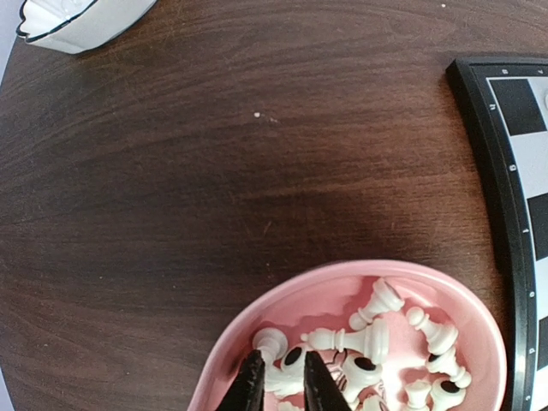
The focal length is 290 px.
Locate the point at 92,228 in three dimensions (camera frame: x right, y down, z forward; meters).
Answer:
(-0.115, 0.009, 0.149)

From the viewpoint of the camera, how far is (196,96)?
146 mm

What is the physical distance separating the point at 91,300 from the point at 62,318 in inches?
1.47

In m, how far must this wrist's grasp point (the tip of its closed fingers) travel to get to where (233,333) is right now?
0.022

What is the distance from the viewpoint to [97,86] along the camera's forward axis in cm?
15.8

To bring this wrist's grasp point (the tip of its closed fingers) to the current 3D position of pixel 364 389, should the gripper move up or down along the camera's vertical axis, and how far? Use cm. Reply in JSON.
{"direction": "down", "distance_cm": 2.4}

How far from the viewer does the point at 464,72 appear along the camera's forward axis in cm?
11.4

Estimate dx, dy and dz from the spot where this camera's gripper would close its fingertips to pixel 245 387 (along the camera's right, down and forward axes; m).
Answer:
(-0.011, -0.006, -0.025)

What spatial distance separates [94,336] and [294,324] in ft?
0.425

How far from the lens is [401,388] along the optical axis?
0.109 metres

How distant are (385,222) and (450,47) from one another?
0.115 m

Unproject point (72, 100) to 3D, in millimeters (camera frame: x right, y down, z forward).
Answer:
(-152, -82, 160)

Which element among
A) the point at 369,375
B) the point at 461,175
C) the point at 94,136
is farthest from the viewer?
the point at 94,136

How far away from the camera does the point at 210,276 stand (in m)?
0.138

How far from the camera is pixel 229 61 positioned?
0.146 m

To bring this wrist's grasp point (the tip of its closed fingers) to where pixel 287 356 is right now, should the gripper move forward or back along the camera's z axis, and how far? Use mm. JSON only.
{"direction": "forward", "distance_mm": 22}

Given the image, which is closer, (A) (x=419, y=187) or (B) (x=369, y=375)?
(B) (x=369, y=375)

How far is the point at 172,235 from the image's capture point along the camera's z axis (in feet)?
0.465

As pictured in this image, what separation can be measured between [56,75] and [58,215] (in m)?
0.118

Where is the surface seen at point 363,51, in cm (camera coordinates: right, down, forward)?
(4.5, -8.9, 13.7)

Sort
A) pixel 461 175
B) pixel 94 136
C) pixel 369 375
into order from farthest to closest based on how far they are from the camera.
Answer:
pixel 94 136
pixel 461 175
pixel 369 375

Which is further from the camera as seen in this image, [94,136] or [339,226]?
[94,136]

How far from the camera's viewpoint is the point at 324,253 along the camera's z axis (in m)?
0.132

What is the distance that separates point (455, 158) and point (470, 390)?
4.46 inches

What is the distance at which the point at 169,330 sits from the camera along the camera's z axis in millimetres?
139

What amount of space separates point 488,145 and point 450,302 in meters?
0.076

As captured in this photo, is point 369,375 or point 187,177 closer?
point 369,375
